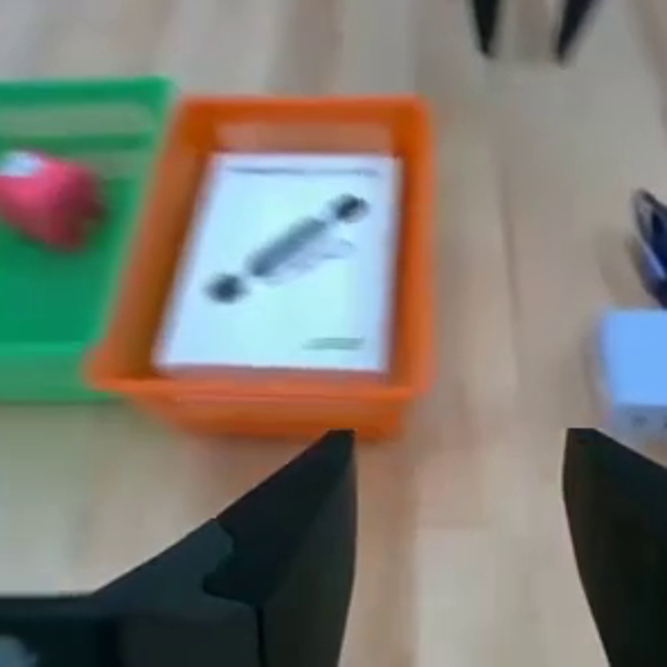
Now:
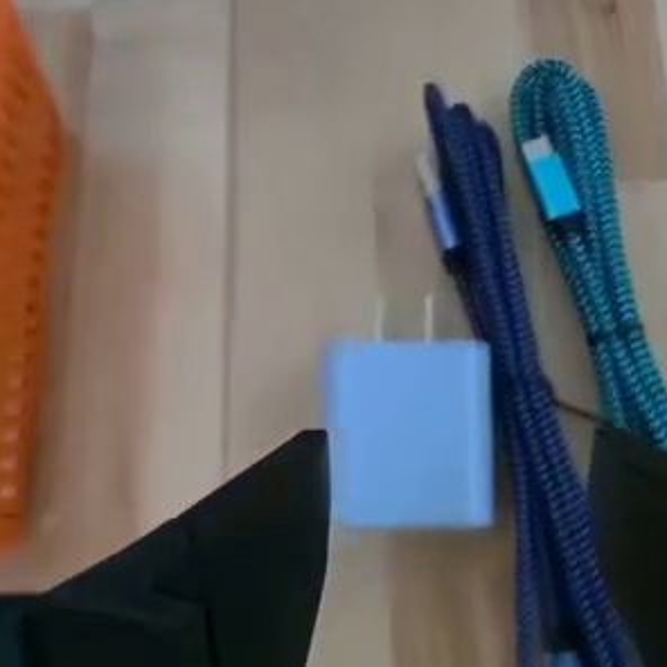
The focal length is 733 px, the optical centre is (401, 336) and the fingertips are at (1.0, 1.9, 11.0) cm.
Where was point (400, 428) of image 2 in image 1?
[654, 356]
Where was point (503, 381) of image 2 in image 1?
out of view
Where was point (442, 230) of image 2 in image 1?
[655, 268]
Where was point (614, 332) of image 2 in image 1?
out of view
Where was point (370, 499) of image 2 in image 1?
[641, 389]
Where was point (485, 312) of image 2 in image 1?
out of view
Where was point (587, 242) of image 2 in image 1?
out of view
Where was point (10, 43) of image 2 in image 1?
[425, 152]
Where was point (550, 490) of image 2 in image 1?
out of view
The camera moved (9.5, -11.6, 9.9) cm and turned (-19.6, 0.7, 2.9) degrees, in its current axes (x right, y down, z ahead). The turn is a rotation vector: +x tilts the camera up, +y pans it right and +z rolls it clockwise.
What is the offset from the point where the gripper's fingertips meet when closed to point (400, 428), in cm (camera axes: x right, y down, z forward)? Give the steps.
Match in image 1: (654, 356)
Lens distortion: small
Corrected for the turn = (654, 356) rotated by (19.6, -0.7, -2.9) degrees = (651, 84)
Disparity in y = 84 - 428 = -344 px
Pixels from centre = 84 - 336 = -252 px
Depth = (focal length × move down - pixels from centre × move ahead) / disparity = (733 × (-11.6) - (-252) × 9.9) / (-344) = (-8502.8 - (-2494.8)) / (-344) = -6008 / (-344) = 17.5 cm
Right of the camera = (x - centre x) × depth / focal length = (400 - 401) × 17.5 / 733 = 0.0 cm
Down from the camera = (y - centre y) × depth / focal length = (428 - 336) × 17.5 / 733 = 2.2 cm
From the fingertips = (right, down, depth) - fingertips = (0.0, 2.2, 17.5) - (1.0, 1.9, 11.0) = (-1.0, 0.3, 6.5) cm
Between the fingers? no
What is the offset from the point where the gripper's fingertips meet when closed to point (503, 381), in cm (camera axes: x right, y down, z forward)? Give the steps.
Match in image 1: out of view, so can't triangulate
Estimated depth ≈ 18.8 cm
Right of the camera = (x - centre x) × depth / focal length = (503 - 401) × 18.8 / 733 = 2.6 cm
Down from the camera = (y - centre y) × depth / focal length = (381 - 336) × 18.8 / 733 = 1.2 cm
From the fingertips = (right, down, depth) - fingertips = (2.6, 1.2, 18.8) - (1.0, 1.9, 11.0) = (1.6, -0.7, 7.8) cm
Between the fingers? no
